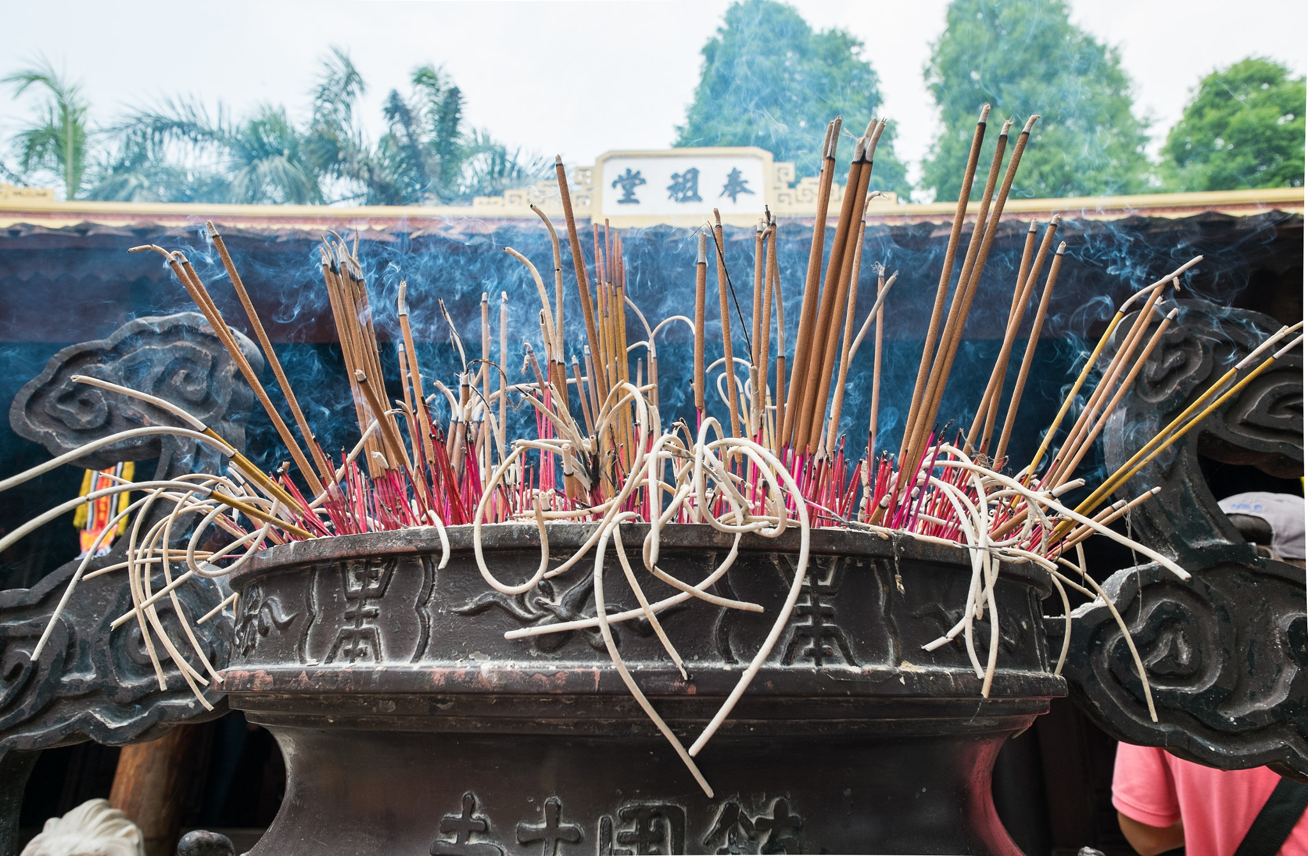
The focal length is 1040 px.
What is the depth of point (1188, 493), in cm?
142.0
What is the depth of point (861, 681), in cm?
84.4
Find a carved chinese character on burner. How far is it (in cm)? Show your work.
Location: (361, 612)
Opposite edges: (352, 661), (372, 562)
Span in the image = √((372 - 352)² + (661 - 562)²) = 101 px
Real span ≈ 8.9 cm
Distance from the camera = focal length · real span / span in the image = 1040 · 8.9 / 101 = 91.6 cm
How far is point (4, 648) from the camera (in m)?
1.400
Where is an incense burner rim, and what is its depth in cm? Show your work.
Location: (627, 530)
Opposite edges: (254, 556), (1045, 575)
Span in the image = √((1045 - 254)² + (575 - 556)²) = 791 px
Real span ≈ 68.1 cm
Distance from the camera = focal length · real span / span in the image = 1040 · 68.1 / 791 = 89.5 cm
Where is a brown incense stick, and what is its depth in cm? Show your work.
Location: (941, 295)
Opposite edges: (896, 489), (985, 105)
Span in the image = √((985 - 896)² + (489 - 105)²) = 394 px
Real span ≈ 38.1 cm
Distance from the camera = focal length · real span / span in the image = 1040 · 38.1 / 394 = 100.6 cm
